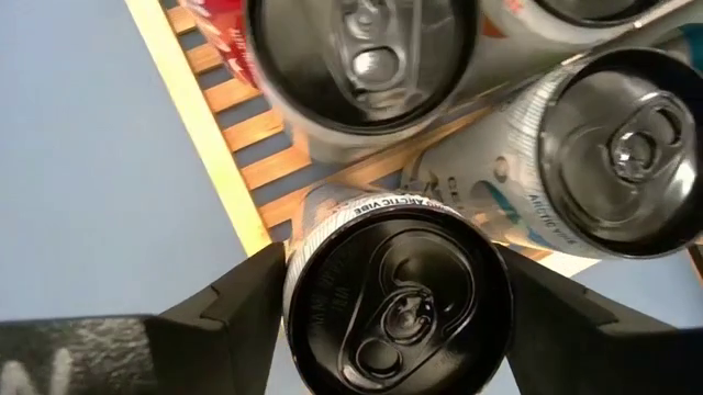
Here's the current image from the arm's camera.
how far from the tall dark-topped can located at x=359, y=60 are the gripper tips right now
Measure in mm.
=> Measured at the fingertips, my distance to the tall dark-topped can located at x=359, y=60 is 58 millimeters.
